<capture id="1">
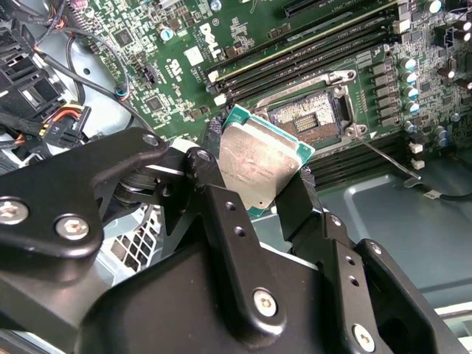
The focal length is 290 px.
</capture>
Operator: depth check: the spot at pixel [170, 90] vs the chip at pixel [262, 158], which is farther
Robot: spot at pixel [170, 90]
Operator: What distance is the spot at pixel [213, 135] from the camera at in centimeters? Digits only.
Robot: 13.9
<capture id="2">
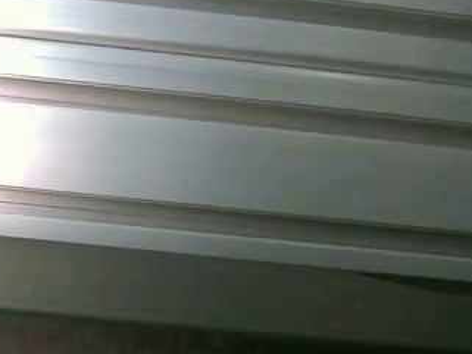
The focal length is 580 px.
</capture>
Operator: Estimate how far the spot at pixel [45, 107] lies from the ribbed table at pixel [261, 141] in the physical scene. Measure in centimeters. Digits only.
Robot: 8.2
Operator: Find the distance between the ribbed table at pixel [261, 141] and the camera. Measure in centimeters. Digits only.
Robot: 22.2
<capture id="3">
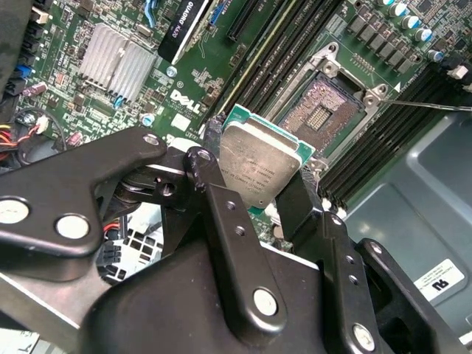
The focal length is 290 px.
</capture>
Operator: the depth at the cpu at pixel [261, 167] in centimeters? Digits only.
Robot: 14.6
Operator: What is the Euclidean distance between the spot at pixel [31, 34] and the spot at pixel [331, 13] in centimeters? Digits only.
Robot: 21.3
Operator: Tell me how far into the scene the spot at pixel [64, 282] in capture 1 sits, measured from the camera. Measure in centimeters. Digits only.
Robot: 6.1
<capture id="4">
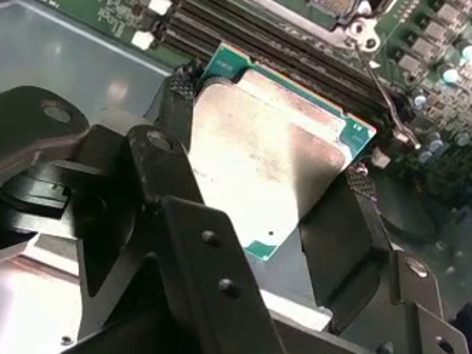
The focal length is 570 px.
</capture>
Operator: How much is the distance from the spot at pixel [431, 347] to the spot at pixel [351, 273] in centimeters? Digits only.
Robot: 4.0
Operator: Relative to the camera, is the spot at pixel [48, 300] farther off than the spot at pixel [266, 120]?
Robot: Yes
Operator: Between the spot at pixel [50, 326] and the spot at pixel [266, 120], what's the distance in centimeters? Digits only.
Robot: 32.8
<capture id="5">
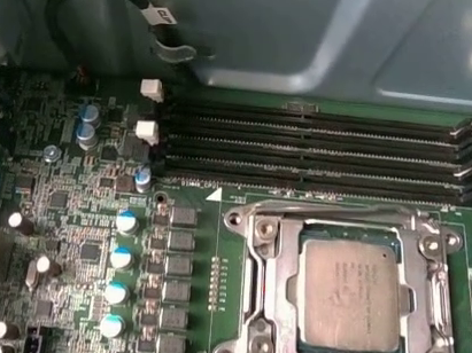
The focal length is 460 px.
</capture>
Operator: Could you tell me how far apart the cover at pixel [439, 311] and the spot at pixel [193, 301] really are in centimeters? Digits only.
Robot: 9.8
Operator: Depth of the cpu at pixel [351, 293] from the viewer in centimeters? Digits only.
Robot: 18.2
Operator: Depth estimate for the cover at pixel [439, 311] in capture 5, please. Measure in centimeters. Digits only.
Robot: 18.5
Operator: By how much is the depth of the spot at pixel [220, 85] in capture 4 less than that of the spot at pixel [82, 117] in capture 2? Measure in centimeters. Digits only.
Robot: 7.8
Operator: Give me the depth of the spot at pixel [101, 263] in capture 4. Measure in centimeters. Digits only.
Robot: 10.9
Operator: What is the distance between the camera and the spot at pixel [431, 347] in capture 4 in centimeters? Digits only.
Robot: 9.3
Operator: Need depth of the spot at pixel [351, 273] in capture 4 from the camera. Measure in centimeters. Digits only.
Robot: 13.3
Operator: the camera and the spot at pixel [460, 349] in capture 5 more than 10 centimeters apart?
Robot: Yes
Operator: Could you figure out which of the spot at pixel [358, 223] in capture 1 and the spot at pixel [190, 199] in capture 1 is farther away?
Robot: spot at pixel [358, 223] in capture 1
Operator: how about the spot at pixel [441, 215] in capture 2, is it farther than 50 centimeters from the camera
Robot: No
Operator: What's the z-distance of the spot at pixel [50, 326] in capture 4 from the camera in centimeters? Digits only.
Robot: 41.4
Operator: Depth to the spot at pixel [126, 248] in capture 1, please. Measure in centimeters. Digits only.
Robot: 29.6
